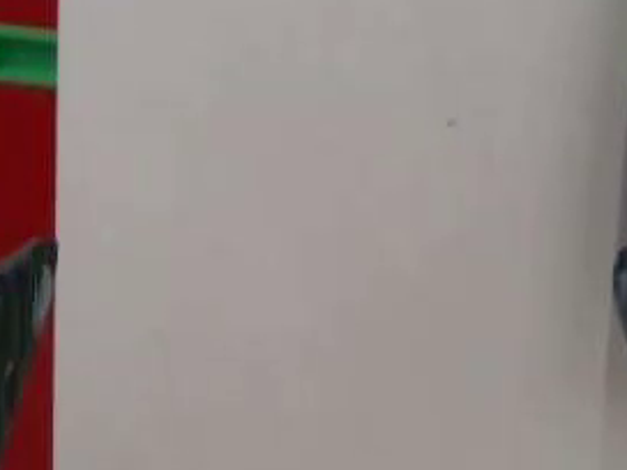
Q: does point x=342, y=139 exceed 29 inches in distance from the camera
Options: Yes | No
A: No
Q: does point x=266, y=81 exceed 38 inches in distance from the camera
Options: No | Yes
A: No
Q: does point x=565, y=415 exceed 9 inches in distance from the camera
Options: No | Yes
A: Yes
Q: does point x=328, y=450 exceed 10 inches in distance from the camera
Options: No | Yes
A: Yes
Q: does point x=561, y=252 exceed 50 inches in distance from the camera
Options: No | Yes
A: No
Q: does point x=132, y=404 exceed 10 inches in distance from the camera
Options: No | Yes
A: Yes
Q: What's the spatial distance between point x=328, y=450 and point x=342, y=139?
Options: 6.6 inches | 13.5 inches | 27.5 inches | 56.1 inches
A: 6.6 inches
